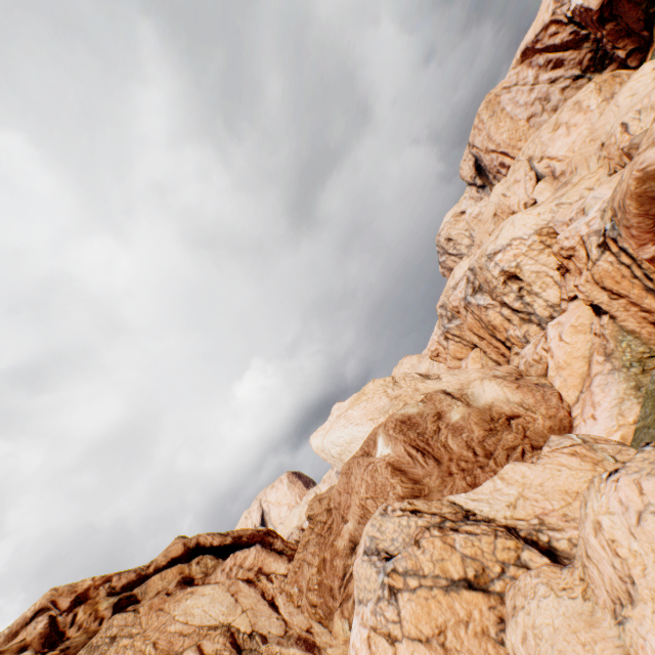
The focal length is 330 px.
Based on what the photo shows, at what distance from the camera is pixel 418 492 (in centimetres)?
2105

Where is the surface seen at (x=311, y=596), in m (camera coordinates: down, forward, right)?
(18.00, 21.94, -1.06)

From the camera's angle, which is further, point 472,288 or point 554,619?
point 472,288

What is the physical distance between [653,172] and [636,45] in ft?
225

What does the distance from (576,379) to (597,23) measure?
56.1 meters

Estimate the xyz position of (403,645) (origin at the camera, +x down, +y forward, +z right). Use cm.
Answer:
(1355, 1396, 325)

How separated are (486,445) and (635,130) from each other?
98.5 feet

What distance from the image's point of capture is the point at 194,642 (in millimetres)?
19281

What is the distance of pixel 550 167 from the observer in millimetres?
48000

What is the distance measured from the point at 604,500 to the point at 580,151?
150ft

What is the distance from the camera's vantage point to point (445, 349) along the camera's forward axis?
64250mm

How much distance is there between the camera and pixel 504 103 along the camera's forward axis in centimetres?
7788

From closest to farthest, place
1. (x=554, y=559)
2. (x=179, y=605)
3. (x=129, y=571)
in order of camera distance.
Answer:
(x=554, y=559) → (x=179, y=605) → (x=129, y=571)

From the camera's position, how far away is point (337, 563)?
21.6 metres

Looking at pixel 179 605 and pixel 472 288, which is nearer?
pixel 179 605

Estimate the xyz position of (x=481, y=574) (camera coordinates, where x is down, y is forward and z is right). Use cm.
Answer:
(1162, 1539, 724)

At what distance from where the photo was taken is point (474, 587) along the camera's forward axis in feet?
49.4

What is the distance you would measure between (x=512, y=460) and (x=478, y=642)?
446 inches

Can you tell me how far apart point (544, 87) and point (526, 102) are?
14.9ft

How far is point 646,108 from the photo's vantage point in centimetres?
2752

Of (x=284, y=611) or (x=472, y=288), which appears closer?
(x=284, y=611)

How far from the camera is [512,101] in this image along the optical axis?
75.8m

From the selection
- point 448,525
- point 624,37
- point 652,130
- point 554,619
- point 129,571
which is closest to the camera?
point 652,130
